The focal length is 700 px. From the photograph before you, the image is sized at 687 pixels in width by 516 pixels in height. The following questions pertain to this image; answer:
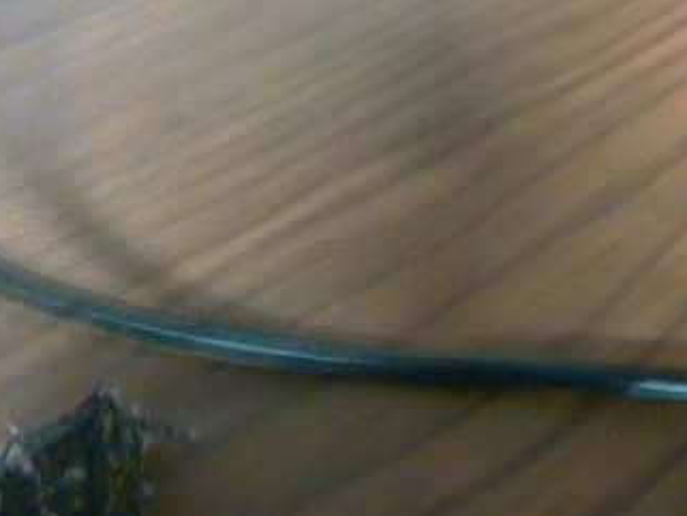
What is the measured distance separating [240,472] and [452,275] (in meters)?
0.043

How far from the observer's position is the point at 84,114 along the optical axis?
0.459 feet

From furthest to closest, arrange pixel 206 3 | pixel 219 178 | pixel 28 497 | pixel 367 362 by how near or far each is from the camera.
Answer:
pixel 206 3
pixel 219 178
pixel 367 362
pixel 28 497

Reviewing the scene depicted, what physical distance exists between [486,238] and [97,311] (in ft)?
0.209

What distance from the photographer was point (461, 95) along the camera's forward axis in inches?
5.04

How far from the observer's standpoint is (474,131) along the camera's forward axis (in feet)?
0.406

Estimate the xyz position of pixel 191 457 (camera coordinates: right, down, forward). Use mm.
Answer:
(-21, 28, 106)

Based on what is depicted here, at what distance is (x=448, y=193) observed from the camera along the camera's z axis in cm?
11.9

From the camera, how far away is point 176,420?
109mm

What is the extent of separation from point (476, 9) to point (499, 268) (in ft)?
0.194

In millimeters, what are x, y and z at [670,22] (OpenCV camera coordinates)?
(66, -47, 128)

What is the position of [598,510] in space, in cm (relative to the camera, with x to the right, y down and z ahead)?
(3.5, 3.4, 9.2)

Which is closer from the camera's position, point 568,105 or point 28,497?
point 28,497

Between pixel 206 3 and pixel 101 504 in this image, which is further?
pixel 206 3

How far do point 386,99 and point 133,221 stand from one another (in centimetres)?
5.0

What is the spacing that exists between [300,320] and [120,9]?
0.274 ft

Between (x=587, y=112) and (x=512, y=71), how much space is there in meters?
0.017

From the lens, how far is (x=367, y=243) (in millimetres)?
117

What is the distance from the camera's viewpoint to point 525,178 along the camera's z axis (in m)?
0.118

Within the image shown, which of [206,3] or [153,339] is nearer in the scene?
[153,339]

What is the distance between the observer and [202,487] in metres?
0.104

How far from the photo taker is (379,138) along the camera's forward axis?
0.127 meters

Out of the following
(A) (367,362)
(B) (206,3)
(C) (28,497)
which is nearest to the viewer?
(C) (28,497)
